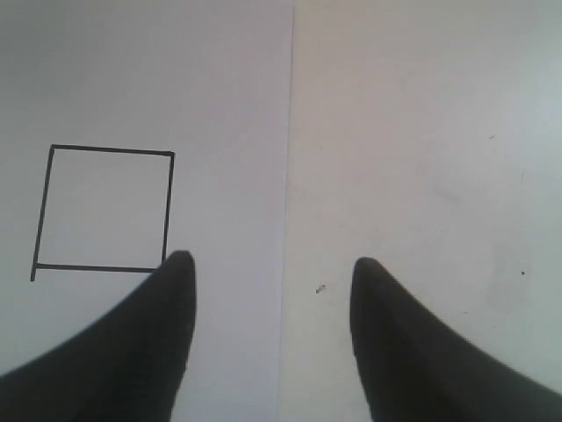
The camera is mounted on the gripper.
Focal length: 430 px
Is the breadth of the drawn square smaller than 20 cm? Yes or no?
yes
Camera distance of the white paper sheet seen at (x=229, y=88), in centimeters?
32.8 cm
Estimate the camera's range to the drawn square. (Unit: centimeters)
30.1 cm
